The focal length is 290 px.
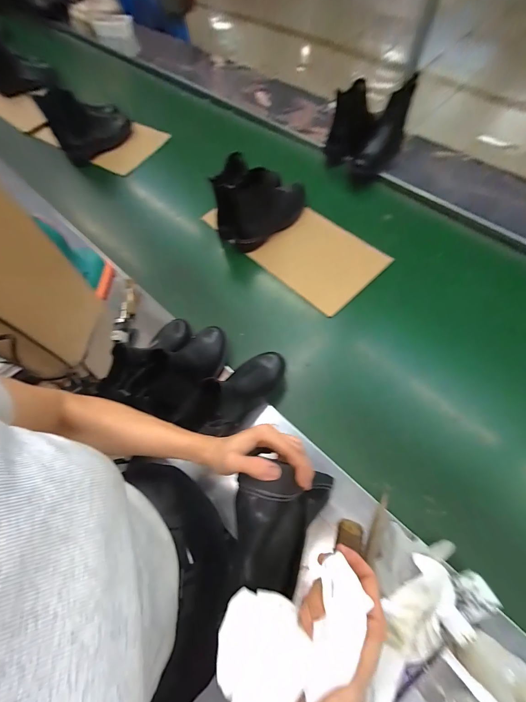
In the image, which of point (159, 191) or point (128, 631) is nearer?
point (128, 631)

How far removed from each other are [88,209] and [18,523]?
1488 millimetres

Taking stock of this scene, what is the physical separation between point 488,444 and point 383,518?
43.8cm

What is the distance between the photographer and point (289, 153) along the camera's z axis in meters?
1.09

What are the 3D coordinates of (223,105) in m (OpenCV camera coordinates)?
(-0.160, -0.967, 1.249)

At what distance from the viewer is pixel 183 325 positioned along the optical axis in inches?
25.58

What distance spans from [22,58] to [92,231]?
116.2cm

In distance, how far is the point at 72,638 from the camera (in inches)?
5.79

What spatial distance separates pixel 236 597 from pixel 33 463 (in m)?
0.21

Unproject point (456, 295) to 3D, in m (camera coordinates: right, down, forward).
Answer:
(0.482, -0.130, 0.737)

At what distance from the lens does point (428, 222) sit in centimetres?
84.9

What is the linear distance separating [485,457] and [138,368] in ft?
2.79

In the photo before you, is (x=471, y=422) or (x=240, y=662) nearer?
(x=240, y=662)

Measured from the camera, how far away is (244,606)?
0.788ft

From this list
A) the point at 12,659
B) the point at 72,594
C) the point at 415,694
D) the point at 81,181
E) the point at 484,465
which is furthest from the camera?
the point at 81,181

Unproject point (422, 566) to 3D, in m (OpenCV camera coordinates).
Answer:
(0.255, 0.348, 0.426)

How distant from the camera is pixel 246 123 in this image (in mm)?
1237

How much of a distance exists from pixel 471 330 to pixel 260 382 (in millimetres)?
582

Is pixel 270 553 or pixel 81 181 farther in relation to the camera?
pixel 81 181

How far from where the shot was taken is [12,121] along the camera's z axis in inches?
53.35

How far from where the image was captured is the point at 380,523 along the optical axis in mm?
481

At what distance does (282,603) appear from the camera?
9.80 inches

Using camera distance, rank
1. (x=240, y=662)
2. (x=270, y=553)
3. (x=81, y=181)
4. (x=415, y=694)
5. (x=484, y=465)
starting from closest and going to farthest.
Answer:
(x=240, y=662)
(x=270, y=553)
(x=415, y=694)
(x=484, y=465)
(x=81, y=181)
